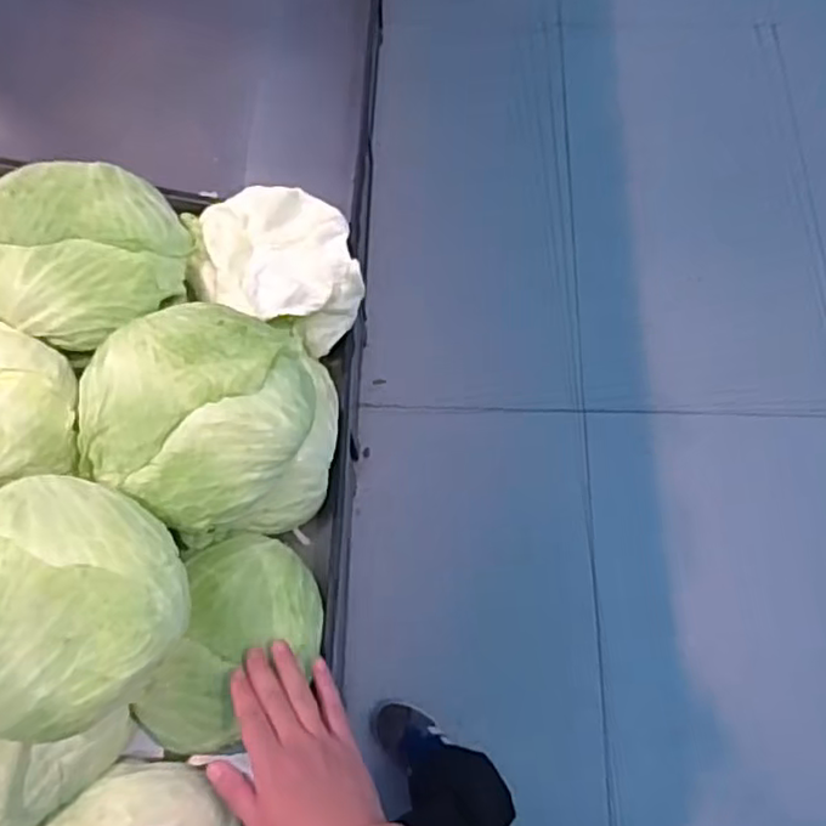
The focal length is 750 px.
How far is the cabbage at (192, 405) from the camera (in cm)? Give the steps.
Edge pixels: (78, 419), (337, 419)
Actual size ≈ 23.6 cm
Size in pixels = 337 − 78 = 259 px
Depth = focal length × actual size / size in pixels = 750 × 23.6 / 259 = 68.3 cm
